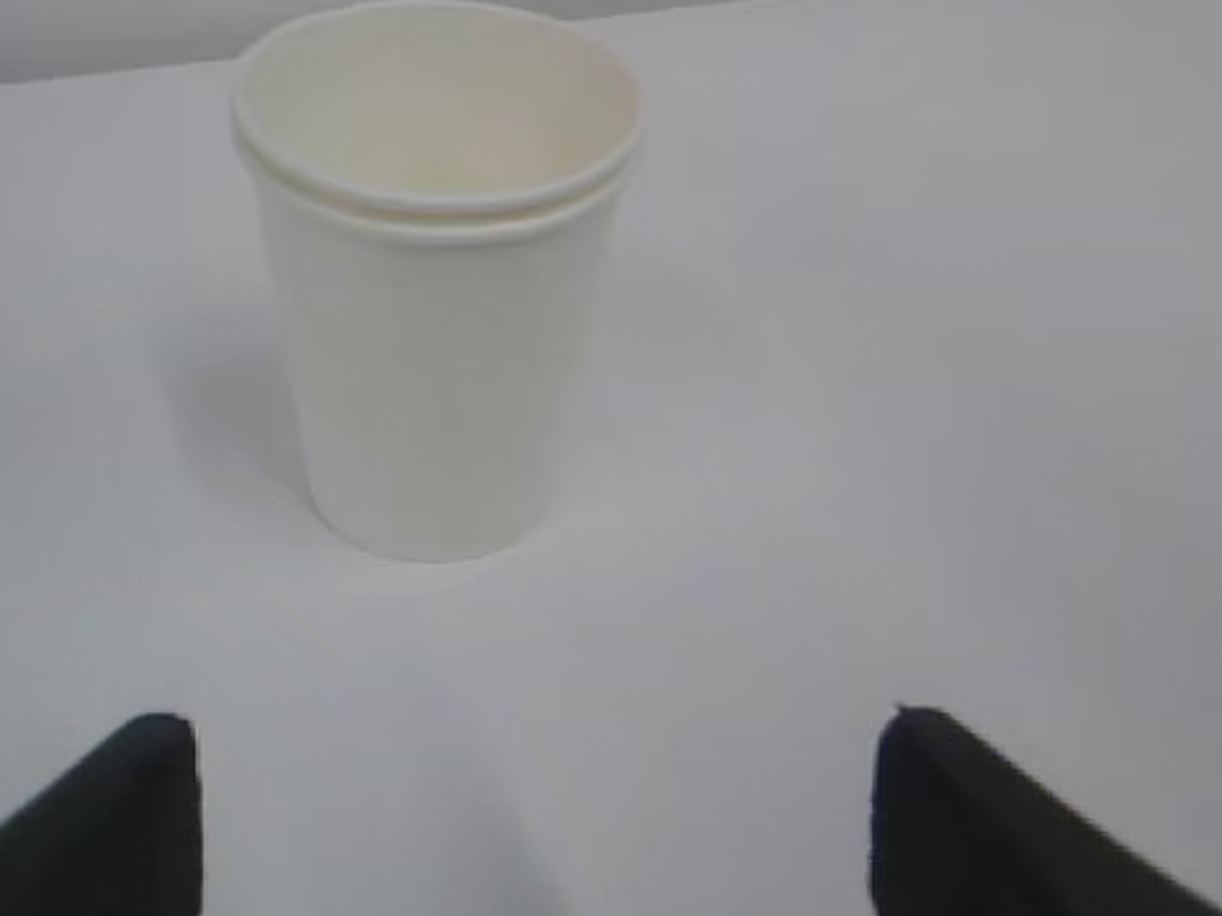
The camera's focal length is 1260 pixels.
untouched white tapered paper cup visible? True or false? true
